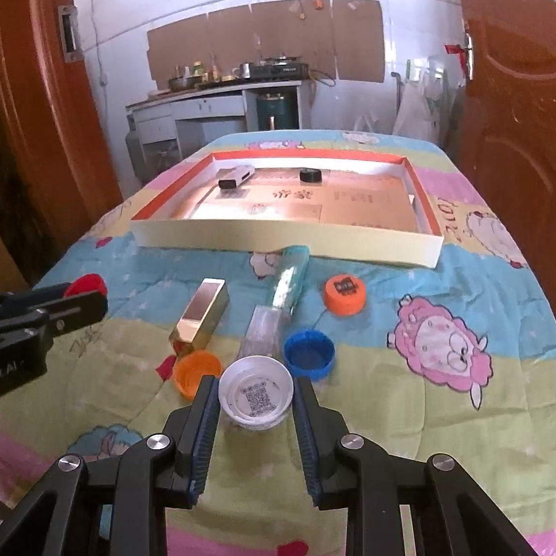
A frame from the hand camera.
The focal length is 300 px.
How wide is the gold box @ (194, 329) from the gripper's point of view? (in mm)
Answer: 24mm.
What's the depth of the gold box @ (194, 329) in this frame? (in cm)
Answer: 19.1cm.
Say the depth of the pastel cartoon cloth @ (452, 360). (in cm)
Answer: 16.5cm.
